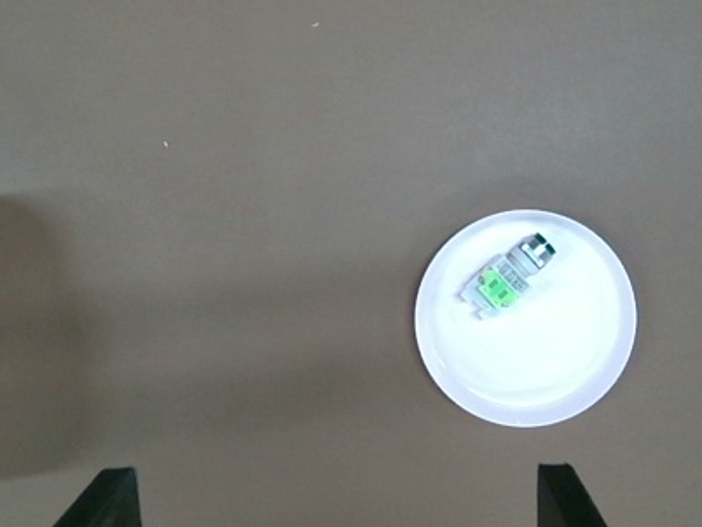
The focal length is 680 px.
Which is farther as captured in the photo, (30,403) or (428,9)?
(30,403)

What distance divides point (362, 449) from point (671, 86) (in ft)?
1.352

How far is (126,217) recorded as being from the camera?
0.610 metres

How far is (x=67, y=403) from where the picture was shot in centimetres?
63.4

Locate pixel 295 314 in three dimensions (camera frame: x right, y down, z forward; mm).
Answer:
(-48, 45, 603)

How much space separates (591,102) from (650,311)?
18.7 cm

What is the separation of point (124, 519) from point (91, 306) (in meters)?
0.511

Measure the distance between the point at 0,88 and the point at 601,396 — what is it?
59.8 centimetres

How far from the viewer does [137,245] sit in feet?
2.007

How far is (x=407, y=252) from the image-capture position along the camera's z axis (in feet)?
1.926

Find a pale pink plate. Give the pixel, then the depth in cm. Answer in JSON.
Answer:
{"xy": [528, 372], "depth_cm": 58.3}

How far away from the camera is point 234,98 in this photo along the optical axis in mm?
589

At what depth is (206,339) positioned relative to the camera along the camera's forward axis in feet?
2.013

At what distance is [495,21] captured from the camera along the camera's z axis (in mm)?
559

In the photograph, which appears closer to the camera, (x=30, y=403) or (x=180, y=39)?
(x=180, y=39)

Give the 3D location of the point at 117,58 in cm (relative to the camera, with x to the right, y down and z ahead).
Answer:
(-20.5, -18.1, 59.6)

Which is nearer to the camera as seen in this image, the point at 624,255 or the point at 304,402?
the point at 624,255

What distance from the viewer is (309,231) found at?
594 mm
